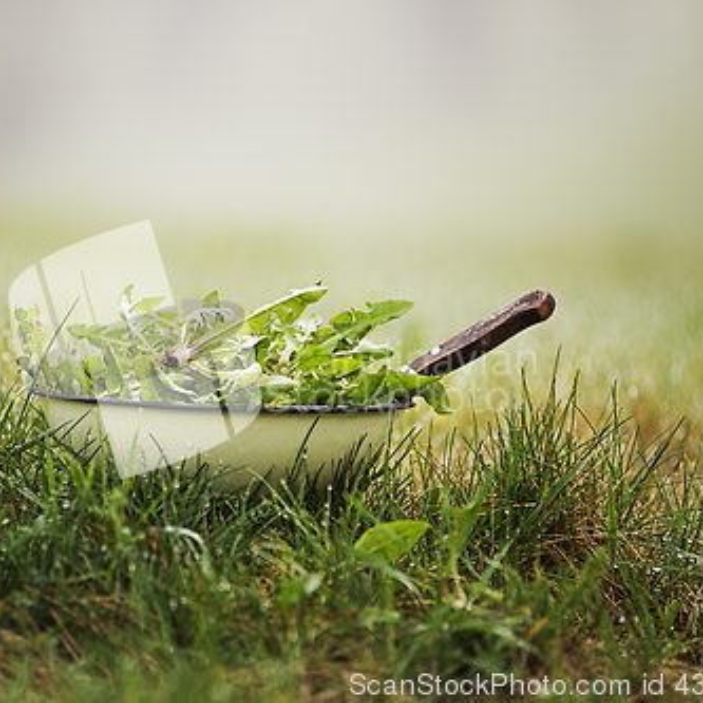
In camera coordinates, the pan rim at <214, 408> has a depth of 0.59m.
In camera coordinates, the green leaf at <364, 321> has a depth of 0.68m.
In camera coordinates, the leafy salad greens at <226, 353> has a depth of 0.65m.
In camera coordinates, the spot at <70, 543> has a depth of 0.55m.
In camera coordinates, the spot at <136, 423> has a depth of 0.60m.
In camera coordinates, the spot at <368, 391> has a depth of 0.63m.
